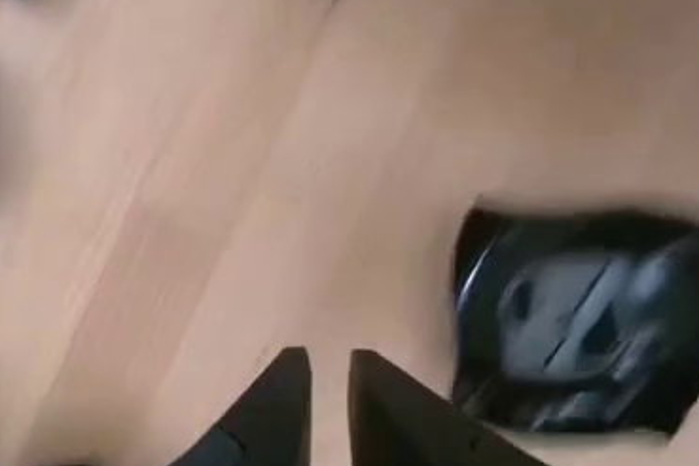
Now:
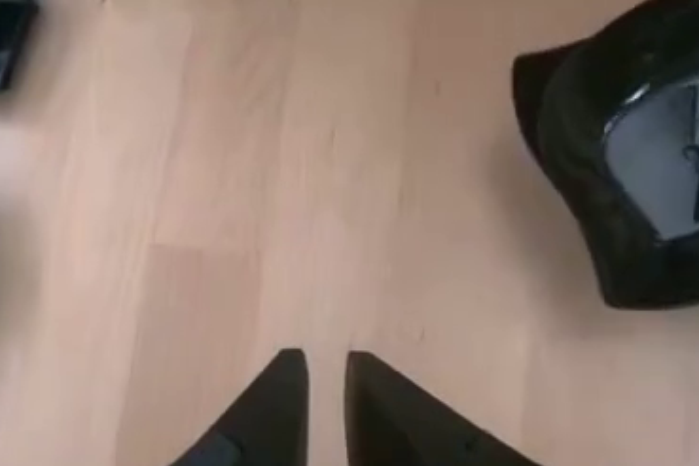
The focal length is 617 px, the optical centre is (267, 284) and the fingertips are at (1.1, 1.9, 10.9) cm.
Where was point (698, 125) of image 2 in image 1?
[577, 310]
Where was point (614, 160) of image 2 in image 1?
[511, 306]
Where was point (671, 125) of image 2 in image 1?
[564, 299]
